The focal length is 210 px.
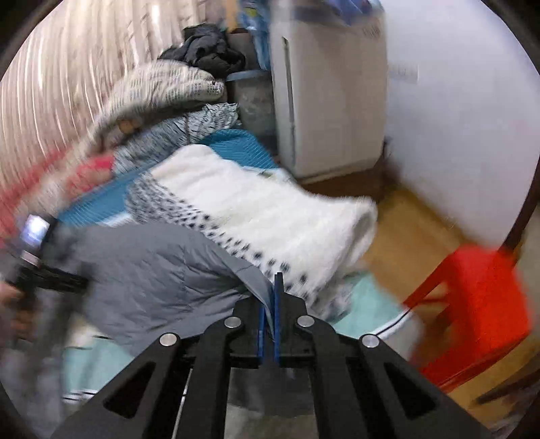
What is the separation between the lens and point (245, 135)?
0.640 meters

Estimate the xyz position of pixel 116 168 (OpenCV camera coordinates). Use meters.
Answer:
(-0.541, -0.218, 0.559)

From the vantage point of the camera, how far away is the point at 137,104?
1.650 feet

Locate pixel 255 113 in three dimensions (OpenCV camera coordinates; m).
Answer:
(-0.060, -0.463, 0.732)

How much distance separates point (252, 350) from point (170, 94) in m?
0.776

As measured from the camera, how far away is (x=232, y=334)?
0.072 meters

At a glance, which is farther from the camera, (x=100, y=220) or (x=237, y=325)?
(x=100, y=220)

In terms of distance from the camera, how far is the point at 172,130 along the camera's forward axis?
58.9 centimetres

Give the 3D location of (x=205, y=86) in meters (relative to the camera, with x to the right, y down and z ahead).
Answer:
(-0.236, -0.514, 0.586)

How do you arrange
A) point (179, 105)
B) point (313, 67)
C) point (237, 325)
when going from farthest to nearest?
point (179, 105) → point (313, 67) → point (237, 325)

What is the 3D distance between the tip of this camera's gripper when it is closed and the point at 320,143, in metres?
0.627

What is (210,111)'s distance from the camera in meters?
0.613

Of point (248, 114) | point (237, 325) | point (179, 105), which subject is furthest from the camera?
point (248, 114)

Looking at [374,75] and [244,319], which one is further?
[374,75]

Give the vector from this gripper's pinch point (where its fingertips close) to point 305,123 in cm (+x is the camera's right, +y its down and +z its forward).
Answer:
(10.2, -36.2, 43.7)

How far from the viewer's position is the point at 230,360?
0.208 feet

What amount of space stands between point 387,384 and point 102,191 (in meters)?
0.823

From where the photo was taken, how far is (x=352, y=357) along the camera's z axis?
0.063 metres

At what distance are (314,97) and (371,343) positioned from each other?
633 millimetres

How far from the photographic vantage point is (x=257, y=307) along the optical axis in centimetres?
9.1

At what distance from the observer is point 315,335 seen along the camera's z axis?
70mm

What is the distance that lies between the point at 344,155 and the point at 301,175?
0.644 feet

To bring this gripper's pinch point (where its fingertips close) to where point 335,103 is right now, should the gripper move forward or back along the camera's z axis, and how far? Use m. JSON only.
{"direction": "forward", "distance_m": 0.420}

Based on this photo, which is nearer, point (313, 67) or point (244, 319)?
point (244, 319)

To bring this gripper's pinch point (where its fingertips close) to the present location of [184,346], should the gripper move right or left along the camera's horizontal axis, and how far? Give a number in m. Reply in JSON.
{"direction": "left", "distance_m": 0.035}

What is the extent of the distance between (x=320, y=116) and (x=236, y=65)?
0.420m

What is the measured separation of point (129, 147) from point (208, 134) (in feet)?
1.002
